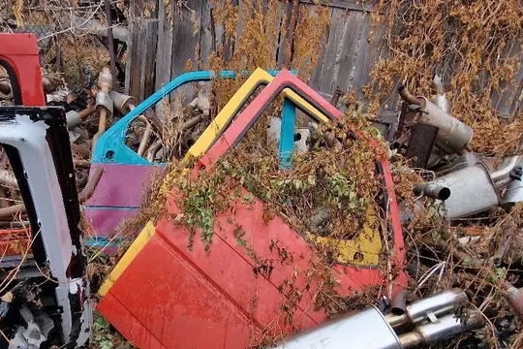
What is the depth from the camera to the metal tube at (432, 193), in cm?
360.5
